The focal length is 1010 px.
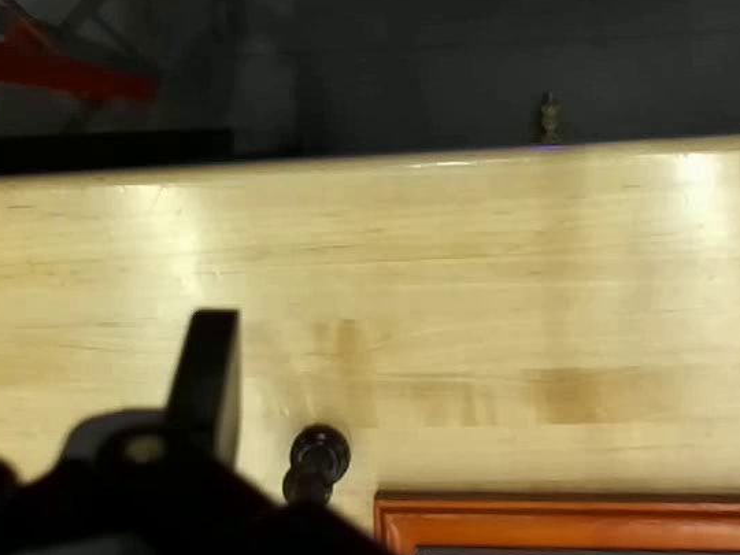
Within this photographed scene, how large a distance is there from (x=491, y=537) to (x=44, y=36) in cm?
140.4

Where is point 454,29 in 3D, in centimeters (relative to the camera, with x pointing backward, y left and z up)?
(-156.0, -13.1, 38.8)

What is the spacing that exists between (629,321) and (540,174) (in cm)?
7.7

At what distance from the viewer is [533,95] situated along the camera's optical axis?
61.53 inches

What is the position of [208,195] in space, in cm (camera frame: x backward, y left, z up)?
(-47.4, 7.7, 3.9)

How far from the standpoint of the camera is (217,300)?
48.0 centimetres

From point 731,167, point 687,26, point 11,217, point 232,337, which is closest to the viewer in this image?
point 232,337

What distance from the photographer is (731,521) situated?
17.83 inches

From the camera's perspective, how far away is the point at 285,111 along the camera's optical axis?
63.56 inches

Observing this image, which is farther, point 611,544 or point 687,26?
point 687,26

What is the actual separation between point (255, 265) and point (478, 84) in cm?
115.6

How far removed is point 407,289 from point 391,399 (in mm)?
53

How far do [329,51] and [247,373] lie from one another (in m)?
1.180

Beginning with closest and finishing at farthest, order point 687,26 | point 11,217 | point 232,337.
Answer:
point 232,337 < point 11,217 < point 687,26

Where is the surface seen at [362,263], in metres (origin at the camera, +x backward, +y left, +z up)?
(-0.469, 0.004, 0.007)

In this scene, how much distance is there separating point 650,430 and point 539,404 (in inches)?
2.00

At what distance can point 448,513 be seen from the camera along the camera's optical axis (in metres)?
0.466

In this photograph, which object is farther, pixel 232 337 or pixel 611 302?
pixel 611 302

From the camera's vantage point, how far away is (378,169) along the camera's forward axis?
0.461m

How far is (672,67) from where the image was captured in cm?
153.4

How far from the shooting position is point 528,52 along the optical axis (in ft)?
5.099

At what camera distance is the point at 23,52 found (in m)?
1.212

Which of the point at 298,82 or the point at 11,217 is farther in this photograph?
the point at 298,82
